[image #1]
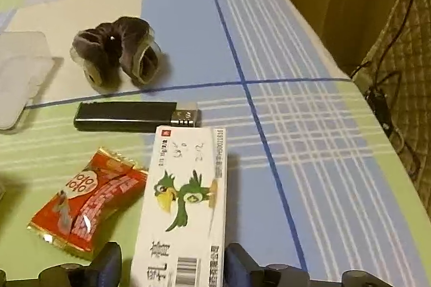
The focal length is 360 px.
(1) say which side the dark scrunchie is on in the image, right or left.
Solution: left
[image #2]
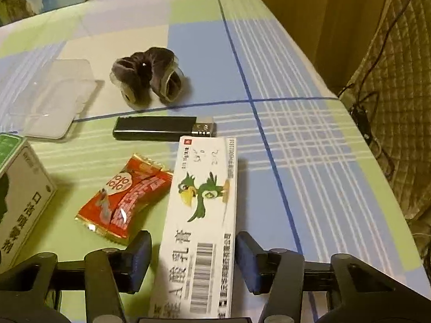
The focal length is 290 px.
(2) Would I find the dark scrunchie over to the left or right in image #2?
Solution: left
